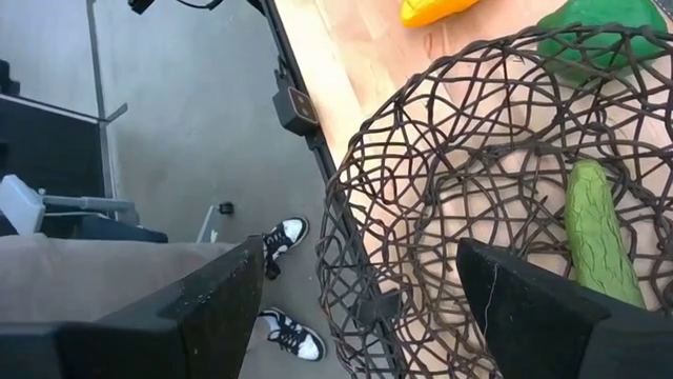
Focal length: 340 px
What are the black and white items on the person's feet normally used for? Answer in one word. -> Walking
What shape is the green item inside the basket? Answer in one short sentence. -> It is long and roughly cylindrical.
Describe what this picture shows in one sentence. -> A gripper is held over a dark woven basket with a green cucumber in it at the edge of a wooden table, with yellow and green items nearby and a person's legs and sneakers visible beside the table.
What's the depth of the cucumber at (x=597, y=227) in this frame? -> Somewhere near 25.6 cm.
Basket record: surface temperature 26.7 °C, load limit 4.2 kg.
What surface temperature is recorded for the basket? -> 26.7 °C
